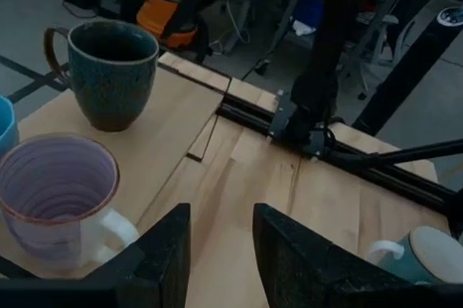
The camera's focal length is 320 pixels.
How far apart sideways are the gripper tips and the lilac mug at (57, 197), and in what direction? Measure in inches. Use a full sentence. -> Compared with the fingertips, the lilac mug at (57, 197) sits off to the side by 5.3 in to the left.
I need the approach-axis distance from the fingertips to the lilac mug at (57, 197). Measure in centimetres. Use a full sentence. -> The lilac mug at (57, 197) lies ahead of the gripper tips, along the gripper axis, by 15.6 cm.
